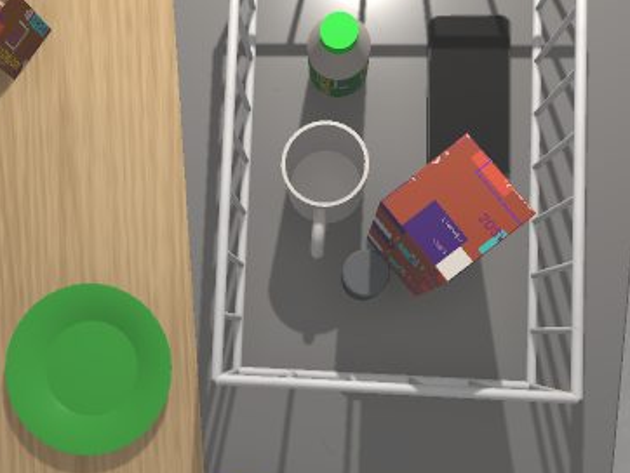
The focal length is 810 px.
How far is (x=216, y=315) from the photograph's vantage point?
1.912 ft

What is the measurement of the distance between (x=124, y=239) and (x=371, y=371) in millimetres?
253

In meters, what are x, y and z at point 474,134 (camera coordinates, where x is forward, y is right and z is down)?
(0.727, 0.138, -0.089)

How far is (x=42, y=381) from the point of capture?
709 mm

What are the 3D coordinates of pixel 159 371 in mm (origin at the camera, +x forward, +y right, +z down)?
(701, -138, 120)

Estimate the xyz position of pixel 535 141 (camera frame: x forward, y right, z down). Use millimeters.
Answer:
(724, 190, -82)

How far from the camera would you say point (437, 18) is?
2.427 ft

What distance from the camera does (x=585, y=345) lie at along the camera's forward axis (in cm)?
71.1

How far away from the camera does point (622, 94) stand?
0.737 meters

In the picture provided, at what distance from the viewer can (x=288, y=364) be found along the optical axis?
714mm

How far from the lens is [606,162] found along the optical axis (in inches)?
28.73

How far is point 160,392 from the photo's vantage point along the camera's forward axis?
697 mm

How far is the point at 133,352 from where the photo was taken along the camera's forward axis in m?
0.713
